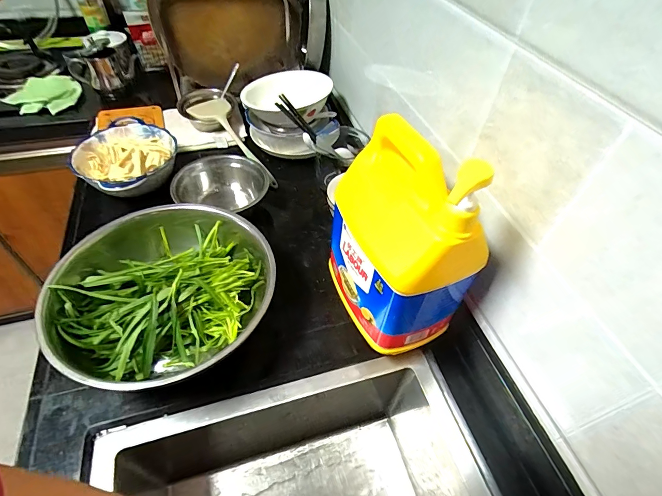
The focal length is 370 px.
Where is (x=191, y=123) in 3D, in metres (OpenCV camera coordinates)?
(-0.340, -0.302, 0.888)

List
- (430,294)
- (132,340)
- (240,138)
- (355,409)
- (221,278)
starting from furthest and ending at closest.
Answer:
(240,138) → (355,409) → (221,278) → (132,340) → (430,294)

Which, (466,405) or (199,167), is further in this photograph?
(199,167)

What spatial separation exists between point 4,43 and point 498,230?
59.67 inches

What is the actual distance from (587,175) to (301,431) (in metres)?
0.54

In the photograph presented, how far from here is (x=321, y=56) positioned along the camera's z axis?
2.817ft

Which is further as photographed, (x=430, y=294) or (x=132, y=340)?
(x=132, y=340)

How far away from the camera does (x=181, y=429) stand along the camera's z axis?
18.16 inches

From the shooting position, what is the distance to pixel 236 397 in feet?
1.60

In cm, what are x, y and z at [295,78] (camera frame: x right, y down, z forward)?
(-8.7, -41.3, 88.9)

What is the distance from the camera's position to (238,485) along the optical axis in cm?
59.1

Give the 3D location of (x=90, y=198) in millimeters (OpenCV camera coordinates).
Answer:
(-484, -99, 736)

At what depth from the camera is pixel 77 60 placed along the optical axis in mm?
935

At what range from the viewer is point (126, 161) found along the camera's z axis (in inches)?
27.23

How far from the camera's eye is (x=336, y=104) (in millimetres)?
789

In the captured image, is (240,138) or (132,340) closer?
(132,340)

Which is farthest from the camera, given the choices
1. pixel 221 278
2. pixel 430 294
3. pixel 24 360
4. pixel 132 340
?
pixel 24 360

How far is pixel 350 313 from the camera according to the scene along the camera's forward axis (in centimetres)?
51.5

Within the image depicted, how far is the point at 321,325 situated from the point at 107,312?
1.000 feet

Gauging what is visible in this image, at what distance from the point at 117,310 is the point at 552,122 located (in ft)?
1.87

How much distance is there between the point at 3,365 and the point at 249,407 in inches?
49.70

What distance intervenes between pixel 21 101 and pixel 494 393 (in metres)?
1.24

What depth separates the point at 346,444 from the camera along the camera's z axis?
25.07 inches
